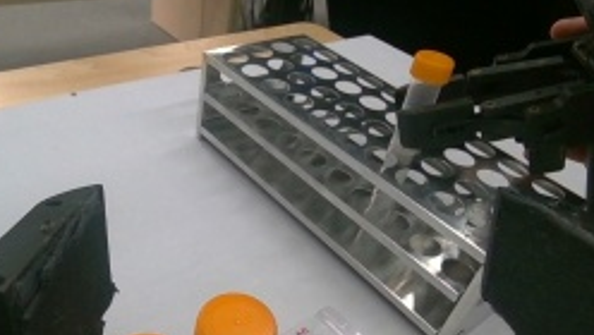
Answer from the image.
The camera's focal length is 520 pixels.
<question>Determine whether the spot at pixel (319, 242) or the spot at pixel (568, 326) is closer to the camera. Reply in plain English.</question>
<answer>The spot at pixel (568, 326), by the look of it.</answer>
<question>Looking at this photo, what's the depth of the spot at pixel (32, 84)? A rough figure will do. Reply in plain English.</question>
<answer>The depth is 0.47 m.</answer>
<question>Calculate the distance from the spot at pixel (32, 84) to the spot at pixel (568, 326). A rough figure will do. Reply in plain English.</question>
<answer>Looks like 0.50 m.</answer>
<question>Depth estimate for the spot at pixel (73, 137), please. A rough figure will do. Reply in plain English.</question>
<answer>0.39 m, roughly.</answer>
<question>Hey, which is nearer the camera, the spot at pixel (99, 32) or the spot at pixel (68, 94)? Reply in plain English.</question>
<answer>The spot at pixel (68, 94) is closer.</answer>
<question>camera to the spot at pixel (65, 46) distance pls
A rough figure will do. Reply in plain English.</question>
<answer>The spot at pixel (65, 46) sits about 2.00 m away.</answer>
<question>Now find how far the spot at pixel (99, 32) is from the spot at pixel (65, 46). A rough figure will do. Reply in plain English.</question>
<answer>My estimate is 0.21 m.</answer>
